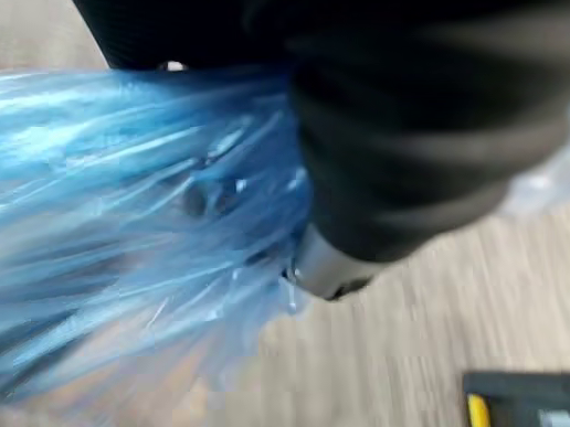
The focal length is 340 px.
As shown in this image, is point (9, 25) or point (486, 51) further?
point (9, 25)

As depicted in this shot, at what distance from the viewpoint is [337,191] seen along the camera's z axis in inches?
2.99

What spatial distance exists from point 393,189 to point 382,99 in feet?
0.056

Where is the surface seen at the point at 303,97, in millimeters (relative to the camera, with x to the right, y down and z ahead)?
(3, -23, 68)

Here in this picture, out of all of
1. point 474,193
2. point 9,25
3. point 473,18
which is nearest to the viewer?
point 473,18

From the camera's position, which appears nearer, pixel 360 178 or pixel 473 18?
pixel 473 18

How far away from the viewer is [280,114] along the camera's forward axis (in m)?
0.094

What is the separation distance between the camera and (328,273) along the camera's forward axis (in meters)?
0.110

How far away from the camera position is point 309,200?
98 millimetres

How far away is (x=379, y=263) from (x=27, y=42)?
2.542 ft

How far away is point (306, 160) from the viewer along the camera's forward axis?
8.0 centimetres

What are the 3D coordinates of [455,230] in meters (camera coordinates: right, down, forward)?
(0.040, 0.004, 0.083)

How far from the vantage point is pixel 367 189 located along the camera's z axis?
70 mm

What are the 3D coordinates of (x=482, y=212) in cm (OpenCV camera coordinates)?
(4.2, 0.0, 7.6)

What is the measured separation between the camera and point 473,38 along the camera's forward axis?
0.047m

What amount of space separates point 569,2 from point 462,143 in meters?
0.021

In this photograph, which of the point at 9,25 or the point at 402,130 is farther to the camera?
the point at 9,25

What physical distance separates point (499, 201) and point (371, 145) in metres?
0.034

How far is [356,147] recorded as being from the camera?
6.4cm

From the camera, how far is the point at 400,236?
0.258 feet

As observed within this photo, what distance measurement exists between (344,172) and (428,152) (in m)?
0.017

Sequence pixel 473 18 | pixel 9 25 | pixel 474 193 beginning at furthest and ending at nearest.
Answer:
pixel 9 25
pixel 474 193
pixel 473 18
